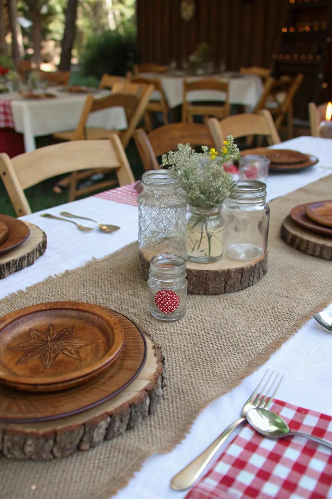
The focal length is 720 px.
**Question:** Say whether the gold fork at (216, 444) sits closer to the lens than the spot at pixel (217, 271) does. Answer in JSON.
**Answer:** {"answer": true}

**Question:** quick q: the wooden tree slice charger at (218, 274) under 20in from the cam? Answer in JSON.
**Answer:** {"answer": false}

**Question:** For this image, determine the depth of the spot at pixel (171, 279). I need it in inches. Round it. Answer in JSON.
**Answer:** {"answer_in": 42}

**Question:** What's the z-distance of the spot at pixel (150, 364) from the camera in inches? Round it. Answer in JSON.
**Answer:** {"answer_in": 37}

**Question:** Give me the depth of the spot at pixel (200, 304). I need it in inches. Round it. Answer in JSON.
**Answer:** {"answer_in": 46}

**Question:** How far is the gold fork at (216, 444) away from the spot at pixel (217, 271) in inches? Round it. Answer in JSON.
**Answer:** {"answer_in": 14}

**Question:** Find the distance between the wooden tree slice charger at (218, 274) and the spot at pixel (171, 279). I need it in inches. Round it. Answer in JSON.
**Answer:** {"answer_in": 5}

